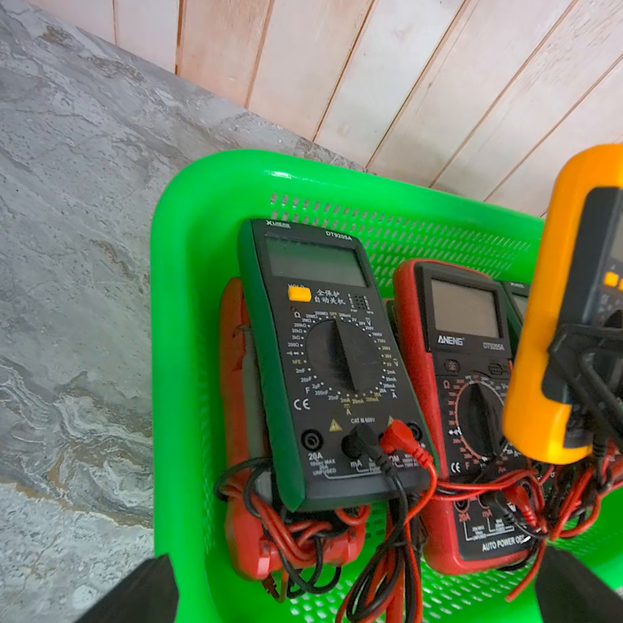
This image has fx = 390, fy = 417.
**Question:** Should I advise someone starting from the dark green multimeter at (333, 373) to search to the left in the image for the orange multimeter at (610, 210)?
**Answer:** no

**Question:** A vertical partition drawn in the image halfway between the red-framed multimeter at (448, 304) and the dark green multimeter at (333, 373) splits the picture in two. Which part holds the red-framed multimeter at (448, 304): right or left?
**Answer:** right

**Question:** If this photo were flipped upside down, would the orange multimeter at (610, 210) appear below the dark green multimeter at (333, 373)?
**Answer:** yes

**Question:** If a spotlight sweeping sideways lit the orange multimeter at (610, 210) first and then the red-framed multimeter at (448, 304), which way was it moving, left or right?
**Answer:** left

